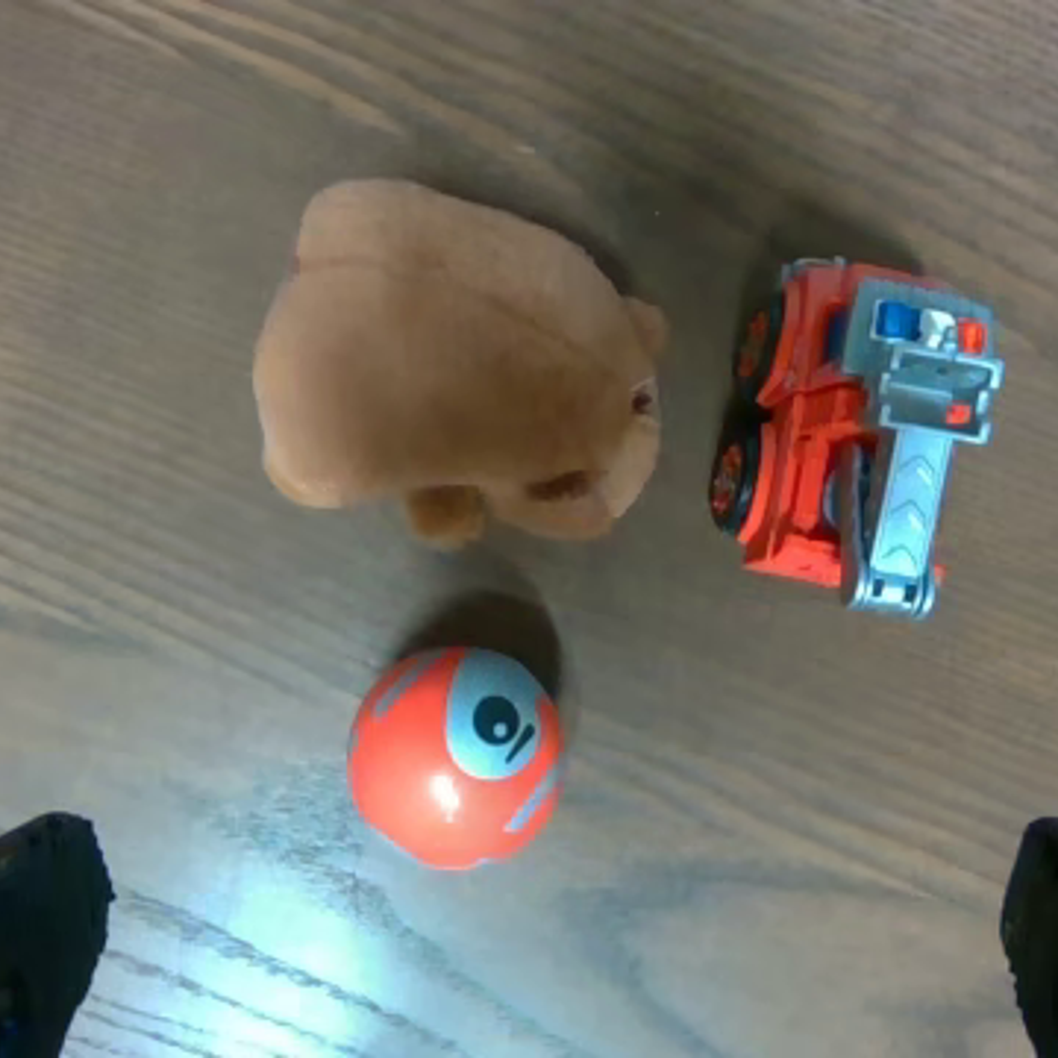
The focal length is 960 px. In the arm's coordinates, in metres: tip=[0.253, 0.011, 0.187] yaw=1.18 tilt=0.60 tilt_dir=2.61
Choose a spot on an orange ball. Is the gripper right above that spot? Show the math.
Orange ball: at (454, 753)
Spot straight below the gripper: (481, 743)
Offset right in the picture ≈ -0.007 m
Offset up in the picture ≈ -0.002 m
Picture right, in the arm's axes = (cos(yaw), sin(yaw)) = (cos(1.18), sin(1.18)) = (0.381, 0.925)
Picture up, in the arm's axes = (-sin(yaw), cos(yaw)) = (-0.925, 0.381)
Move = offset right · picture right + offset up · picture up = -0.007 · (0.381, 0.925) + (-0.002) · (-0.925, 0.381) = (-0.001, -0.007) m
Target = tip + move = (0.253, 0.011) + (-0.001, -0.007) = (0.252, 0.004) m
Distance to move = √((-0.001)² + (-0.007)²) = 0.007 m
Lined up (within 0.02 m)? 0.007 < 0.02, so yes
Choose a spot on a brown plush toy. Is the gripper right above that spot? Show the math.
Brown plush toy: at (459, 351)
Spot straight below the gripper: (481, 743)
Offset right in the picture ≈ -0.007 m
Offset up in the picture ≈ 0.090 m
Picture right, in the arm's axes = (cos(yaw), sin(yaw)) = (cos(1.18), sin(1.18)) = (0.381, 0.925)
Picture up, in the arm's axes = (-sin(yaw), cos(yaw)) = (-0.925, 0.381)
Move = offset right · picture right + offset up · picture up = -0.007 · (0.381, 0.925) + 0.090 · (-0.925, 0.381) = (-0.086, 0.028) m
Target = tip + move = (0.253, 0.011) + (-0.086, 0.028) = (0.167, 0.039) m
Distance to move = √((-0.086)² + 0.028²) = 0.090 m
Lined up (within 0.02 m)? 0.090 ≥ 0.02, so no
